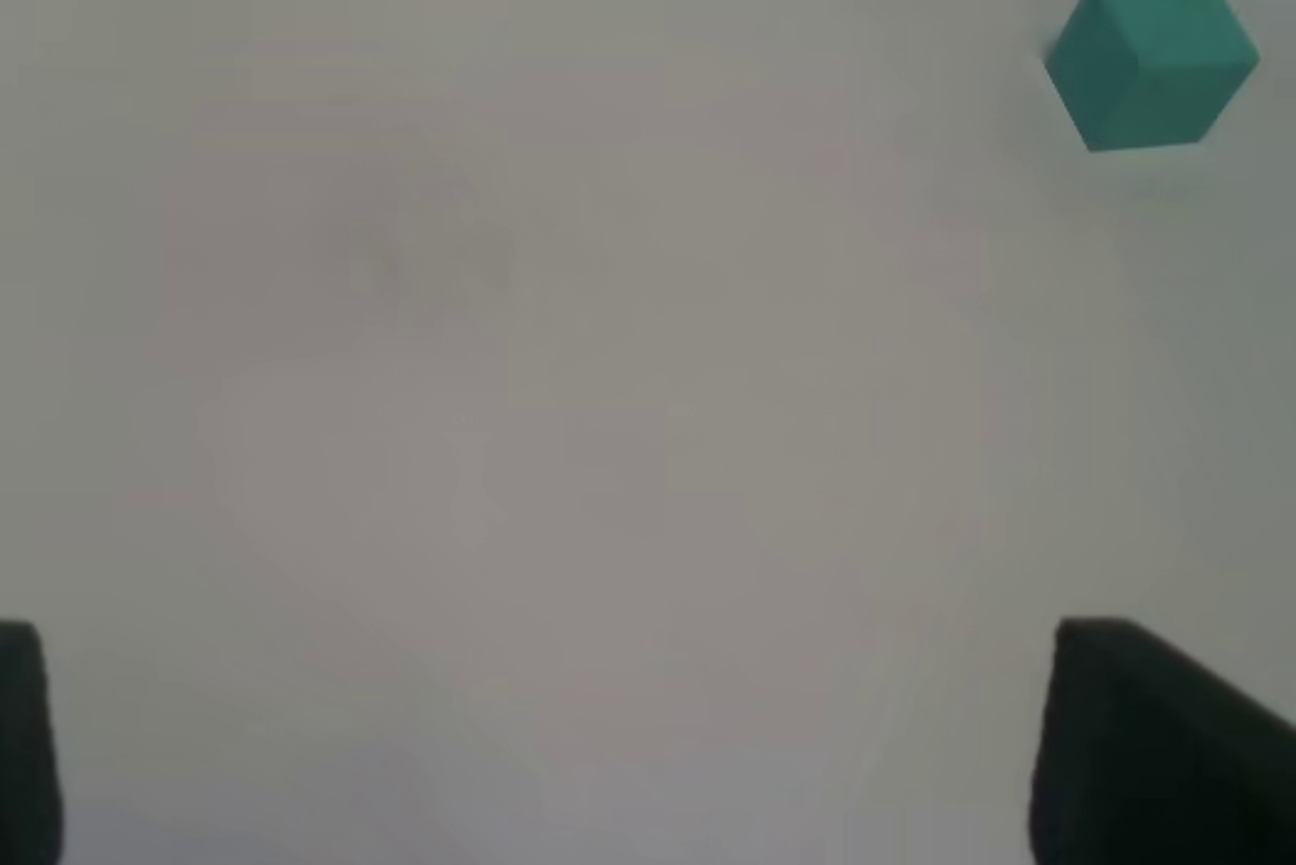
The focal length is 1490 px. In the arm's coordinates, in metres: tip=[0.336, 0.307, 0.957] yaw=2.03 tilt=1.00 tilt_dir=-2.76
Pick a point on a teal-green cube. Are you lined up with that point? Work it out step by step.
Teal-green cube: at (1151, 60)
Going straight down, the gripper lands: below the picture
Error right in the picture ≈ 0.213 m
Error up in the picture ≈ 0.267 m
Picture right, in the arm's axes = (cos(yaw), sin(yaw)) = (cos(2.03), sin(2.03)) = (-0.443, 0.896)
Picture up, in the arm's axes = (-sin(yaw), cos(yaw)) = (-0.896, -0.443)
Move = error right × picture right + error up × picture up = 0.213 × (-0.443, 0.896) + 0.267 × (-0.896, -0.443) = (-0.334, 0.073) m
New position = tip + move = (0.336, 0.307) + (-0.334, 0.073) = (0.002, 0.380) m
Distance to move = √((-0.334)² + 0.073²) = 0.342 m
Lined up (within 0.02 m)? 0.342 ≥ 0.02, so no
